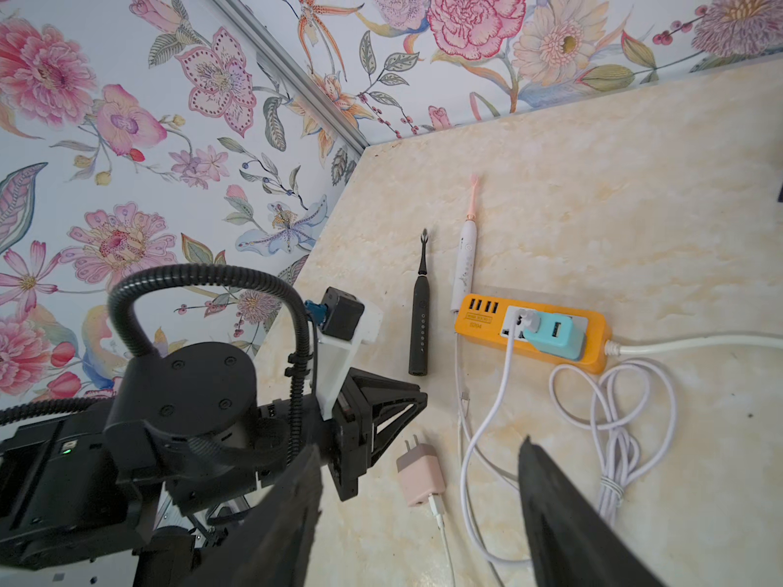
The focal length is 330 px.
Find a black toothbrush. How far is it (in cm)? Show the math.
Position in the image: (420, 290)
Edge pixels: (417, 375), (426, 229)
Size in pixels = √((426 - 417)² + (375 - 229)²) = 146 px
True size ≈ 21.6 cm
Distance from the camera = focal length · true size / size in pixels = 330 · 21.6 / 146 = 48.8 cm
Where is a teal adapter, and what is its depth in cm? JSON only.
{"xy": [557, 339], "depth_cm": 27.5}
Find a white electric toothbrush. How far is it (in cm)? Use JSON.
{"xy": [469, 231], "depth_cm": 46.3}
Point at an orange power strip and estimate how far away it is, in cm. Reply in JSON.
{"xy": [482, 323], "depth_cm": 37.5}
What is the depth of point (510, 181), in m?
0.482
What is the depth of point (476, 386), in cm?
38.0
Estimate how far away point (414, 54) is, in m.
0.555
